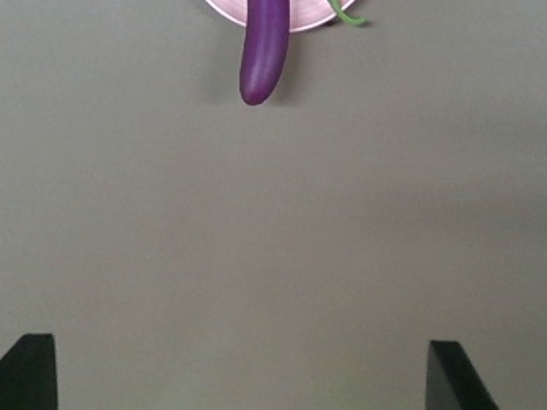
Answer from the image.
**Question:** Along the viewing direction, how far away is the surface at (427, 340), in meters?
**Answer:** 0.721 m

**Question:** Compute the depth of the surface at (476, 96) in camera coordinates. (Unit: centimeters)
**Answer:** 63.4 cm

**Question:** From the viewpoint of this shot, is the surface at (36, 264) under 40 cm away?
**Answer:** Nope

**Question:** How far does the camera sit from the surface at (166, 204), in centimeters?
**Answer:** 69.5 cm

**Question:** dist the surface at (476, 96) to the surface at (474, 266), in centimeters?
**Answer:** 18.5 cm

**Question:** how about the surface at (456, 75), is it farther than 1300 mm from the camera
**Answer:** Nope

